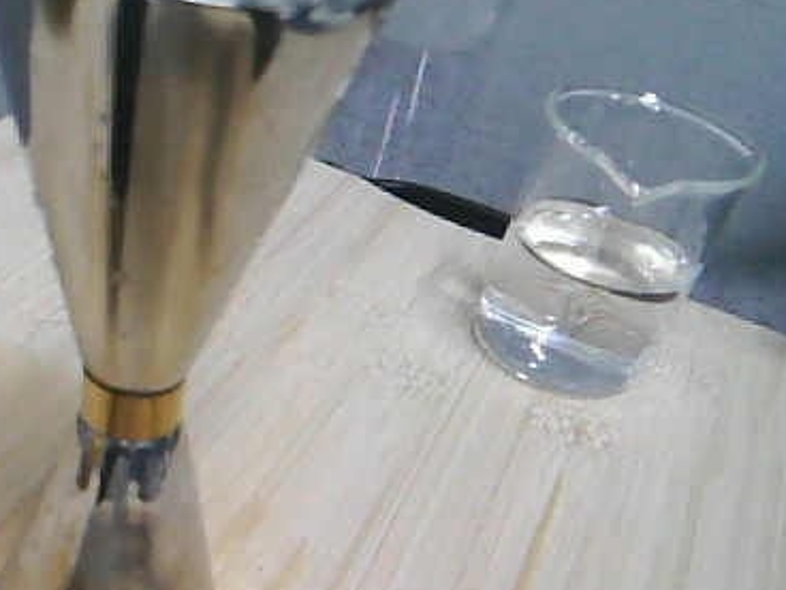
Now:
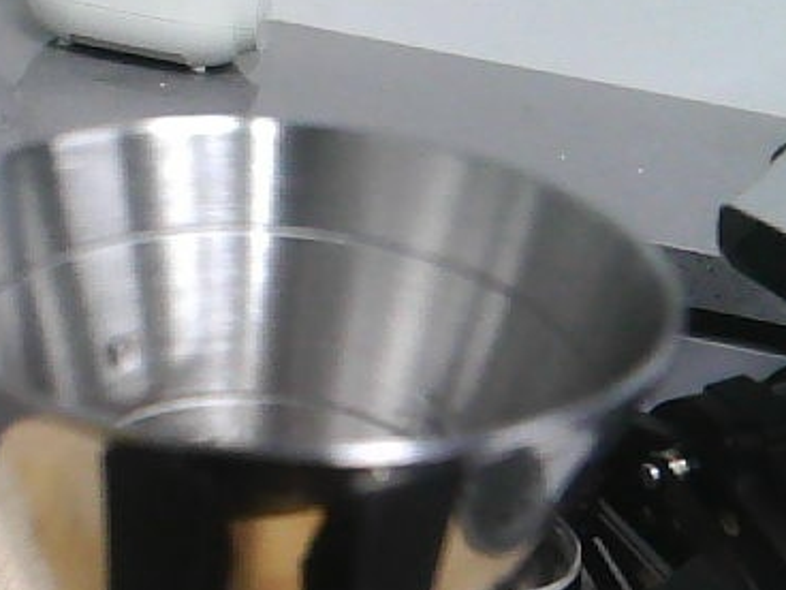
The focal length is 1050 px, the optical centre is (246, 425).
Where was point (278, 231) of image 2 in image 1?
out of view
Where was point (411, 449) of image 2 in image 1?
moved
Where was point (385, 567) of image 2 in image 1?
on the gripper
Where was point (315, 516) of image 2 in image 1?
moved
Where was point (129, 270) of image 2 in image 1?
out of view
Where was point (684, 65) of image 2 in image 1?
out of view
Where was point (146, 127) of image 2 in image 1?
out of view
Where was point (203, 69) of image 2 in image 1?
out of view
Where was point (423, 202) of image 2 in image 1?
out of view
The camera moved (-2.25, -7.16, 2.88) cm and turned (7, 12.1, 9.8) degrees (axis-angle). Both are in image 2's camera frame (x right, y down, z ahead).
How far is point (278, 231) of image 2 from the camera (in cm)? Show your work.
In image 1: out of view, so can't triangulate
Depth by eye ≈ 11.3 cm
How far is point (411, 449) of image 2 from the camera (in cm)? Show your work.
In image 1: it moved, so can't triangulate
Depth by eye ≈ 5.9 cm
